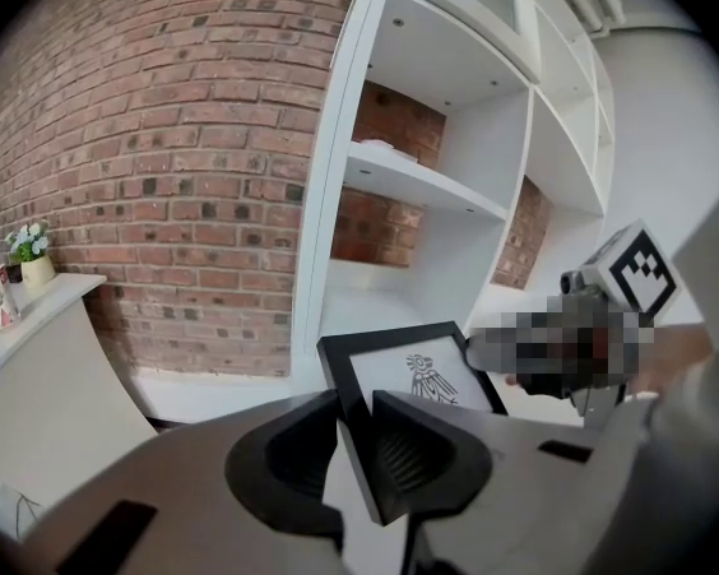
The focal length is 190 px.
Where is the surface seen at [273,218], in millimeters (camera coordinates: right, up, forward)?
(-210, 171, 435)

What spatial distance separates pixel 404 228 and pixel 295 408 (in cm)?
55.7

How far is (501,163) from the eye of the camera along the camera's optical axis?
250 millimetres

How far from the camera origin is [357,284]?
1.588 ft

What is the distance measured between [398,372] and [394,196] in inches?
14.69

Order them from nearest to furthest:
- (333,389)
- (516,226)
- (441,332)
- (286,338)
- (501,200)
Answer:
(333,389) → (441,332) → (501,200) → (286,338) → (516,226)

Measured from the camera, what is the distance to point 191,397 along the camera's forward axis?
1.505ft

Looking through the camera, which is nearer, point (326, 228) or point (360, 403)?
point (360, 403)

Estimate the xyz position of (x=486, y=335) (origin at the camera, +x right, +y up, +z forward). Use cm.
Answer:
(11.0, -4.1, 14.8)

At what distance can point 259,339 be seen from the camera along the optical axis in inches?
21.82

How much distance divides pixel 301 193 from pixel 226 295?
342mm

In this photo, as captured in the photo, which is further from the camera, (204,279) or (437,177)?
(204,279)

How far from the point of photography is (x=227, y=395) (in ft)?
1.70

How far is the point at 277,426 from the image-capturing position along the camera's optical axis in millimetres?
58

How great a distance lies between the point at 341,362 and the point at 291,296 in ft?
1.50

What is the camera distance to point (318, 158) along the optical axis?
0.520 ft

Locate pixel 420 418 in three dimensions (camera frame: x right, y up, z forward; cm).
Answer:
(2.5, -5.2, 6.6)

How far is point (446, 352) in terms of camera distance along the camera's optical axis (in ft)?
0.48

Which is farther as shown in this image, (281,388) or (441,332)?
(281,388)

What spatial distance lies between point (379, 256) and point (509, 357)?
466 mm

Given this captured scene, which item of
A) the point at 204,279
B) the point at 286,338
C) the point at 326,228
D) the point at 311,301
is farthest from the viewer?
the point at 286,338

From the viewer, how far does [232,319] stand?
50.1cm

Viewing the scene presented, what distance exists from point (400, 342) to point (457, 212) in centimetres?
32.8
